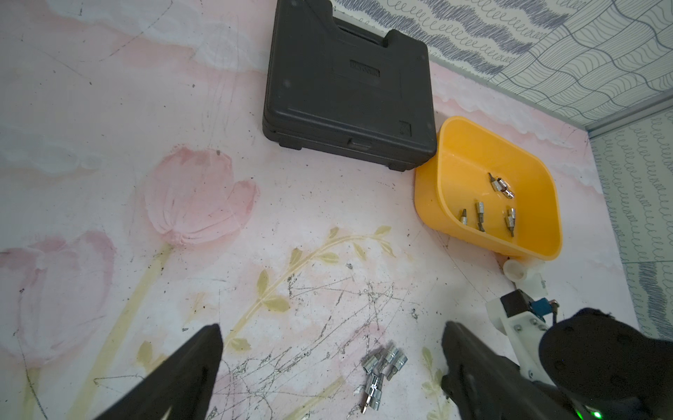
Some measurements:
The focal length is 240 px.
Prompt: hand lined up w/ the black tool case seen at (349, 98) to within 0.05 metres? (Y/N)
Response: N

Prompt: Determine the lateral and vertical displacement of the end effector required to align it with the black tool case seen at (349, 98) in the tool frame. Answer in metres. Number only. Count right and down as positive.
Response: [0.021, -0.067]

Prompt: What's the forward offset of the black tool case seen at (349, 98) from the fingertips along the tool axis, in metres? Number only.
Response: 0.246

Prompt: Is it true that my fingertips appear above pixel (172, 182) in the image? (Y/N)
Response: N

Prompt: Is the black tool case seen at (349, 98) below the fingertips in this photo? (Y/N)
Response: N

